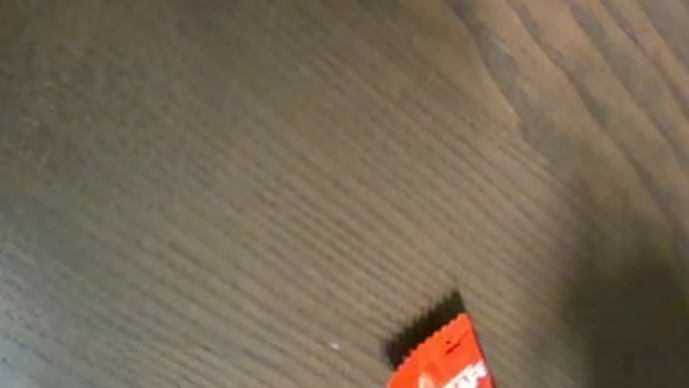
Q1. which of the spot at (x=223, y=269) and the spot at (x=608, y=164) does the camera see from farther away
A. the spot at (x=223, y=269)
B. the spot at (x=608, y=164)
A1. B

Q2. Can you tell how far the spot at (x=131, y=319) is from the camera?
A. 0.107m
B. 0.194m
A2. B

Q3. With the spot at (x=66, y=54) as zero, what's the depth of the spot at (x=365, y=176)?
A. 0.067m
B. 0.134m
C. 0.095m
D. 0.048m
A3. D

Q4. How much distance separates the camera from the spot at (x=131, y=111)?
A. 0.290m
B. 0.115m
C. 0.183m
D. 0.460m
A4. C

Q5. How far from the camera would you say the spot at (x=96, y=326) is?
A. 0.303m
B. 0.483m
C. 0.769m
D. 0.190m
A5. D

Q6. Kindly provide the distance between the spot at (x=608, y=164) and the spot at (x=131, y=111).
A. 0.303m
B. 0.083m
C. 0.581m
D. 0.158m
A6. D

